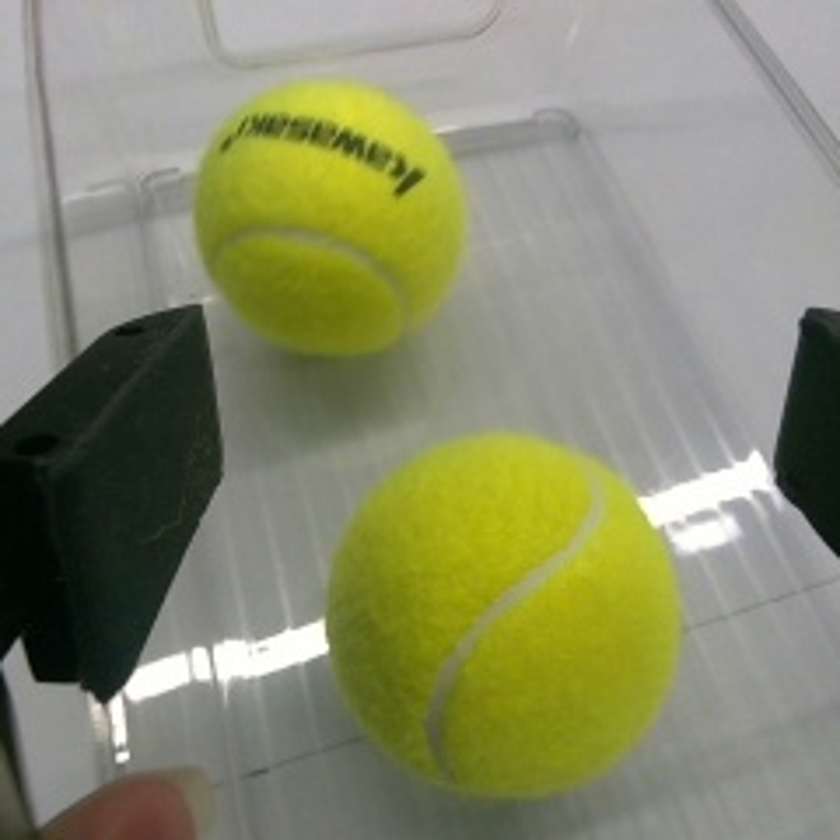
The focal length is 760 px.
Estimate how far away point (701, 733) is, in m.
0.16
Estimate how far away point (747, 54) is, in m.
0.29
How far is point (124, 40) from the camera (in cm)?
27.3
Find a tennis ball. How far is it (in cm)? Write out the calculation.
Pixel: (498, 586)
Edges: (502, 435), (502, 796)
Span in the image = 796 - 435 = 361 px
Physical span ≈ 6.2 cm
Distance from the camera = focal length · physical span / span in the image = 760 · 6.2 / 361 = 13.1 cm
